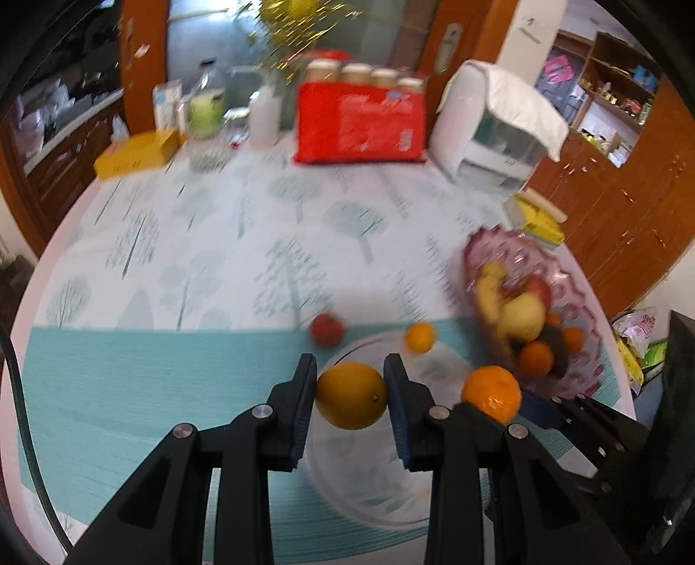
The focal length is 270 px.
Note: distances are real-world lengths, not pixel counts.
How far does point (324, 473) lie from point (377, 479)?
0.047 m

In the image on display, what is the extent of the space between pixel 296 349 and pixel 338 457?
11.0cm

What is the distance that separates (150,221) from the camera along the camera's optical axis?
0.305 metres

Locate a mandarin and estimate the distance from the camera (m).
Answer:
[491, 393], 0.130 m

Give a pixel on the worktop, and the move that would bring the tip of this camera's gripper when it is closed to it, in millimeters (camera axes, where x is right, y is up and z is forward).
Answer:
(173, 270), offset (-205, 64, 140)

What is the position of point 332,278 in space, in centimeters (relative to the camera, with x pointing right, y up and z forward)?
(-1.6, 1.9, 30.9)

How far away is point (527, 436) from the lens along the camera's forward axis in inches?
2.29

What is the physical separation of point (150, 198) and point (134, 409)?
1.089 ft

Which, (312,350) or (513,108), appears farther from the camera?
(513,108)

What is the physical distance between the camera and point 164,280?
26.0cm

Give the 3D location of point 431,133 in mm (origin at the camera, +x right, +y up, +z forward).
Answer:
(218, 409, 565)

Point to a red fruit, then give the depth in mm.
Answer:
(327, 330), 240 mm

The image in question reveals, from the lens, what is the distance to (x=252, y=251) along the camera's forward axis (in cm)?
30.8

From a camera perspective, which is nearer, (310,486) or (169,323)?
(310,486)

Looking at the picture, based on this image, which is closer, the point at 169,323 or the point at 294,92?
the point at 169,323

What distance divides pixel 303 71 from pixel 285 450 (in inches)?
19.97

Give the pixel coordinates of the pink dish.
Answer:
(582,304)

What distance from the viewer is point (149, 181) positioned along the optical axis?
1.175ft

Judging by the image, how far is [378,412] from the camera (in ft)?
0.337

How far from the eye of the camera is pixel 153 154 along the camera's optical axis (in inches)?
14.20

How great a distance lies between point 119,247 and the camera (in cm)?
27.0

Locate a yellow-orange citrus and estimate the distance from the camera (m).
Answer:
[351,395], 0.098 m

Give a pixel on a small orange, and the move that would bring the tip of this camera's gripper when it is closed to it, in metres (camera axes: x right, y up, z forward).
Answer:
(419, 337), offset (0.073, -0.007, 0.127)
